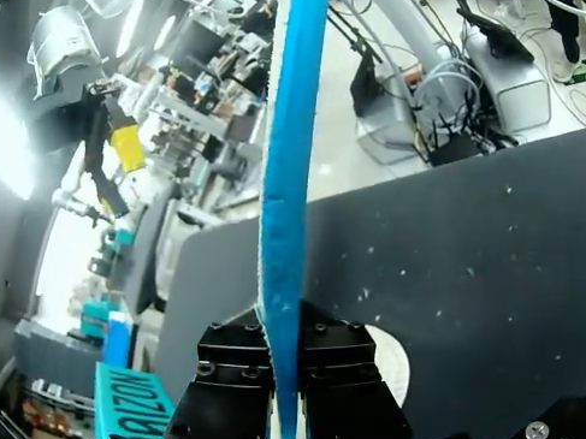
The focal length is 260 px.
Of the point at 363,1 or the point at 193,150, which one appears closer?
the point at 363,1

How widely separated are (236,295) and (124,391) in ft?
1.113

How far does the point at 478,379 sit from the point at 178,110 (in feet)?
7.461

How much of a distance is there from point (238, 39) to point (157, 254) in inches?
166.02

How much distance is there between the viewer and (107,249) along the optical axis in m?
1.508

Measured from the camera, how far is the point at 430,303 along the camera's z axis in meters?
0.152

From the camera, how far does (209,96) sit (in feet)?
6.963

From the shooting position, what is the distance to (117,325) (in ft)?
3.421

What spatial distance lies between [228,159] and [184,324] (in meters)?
2.047

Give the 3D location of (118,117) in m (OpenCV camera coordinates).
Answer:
(-0.152, -0.088, 0.170)

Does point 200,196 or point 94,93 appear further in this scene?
point 200,196

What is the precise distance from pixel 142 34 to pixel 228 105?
3792 millimetres

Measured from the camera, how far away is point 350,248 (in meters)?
0.226

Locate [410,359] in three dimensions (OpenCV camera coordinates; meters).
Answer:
(0.082, 0.097, 0.144)

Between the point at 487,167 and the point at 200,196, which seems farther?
the point at 200,196

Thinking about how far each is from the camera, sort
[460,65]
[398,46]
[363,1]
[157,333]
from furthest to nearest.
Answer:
[363,1] > [398,46] > [157,333] > [460,65]

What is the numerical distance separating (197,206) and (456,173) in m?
3.308

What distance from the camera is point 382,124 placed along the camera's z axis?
2.795 feet

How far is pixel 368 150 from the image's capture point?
3.211 ft

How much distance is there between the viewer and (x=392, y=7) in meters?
0.538

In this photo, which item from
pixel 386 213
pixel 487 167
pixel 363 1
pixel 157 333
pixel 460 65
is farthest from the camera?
pixel 363 1

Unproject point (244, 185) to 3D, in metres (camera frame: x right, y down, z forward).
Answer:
(-0.416, -0.291, 2.168)

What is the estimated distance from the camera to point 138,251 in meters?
1.426
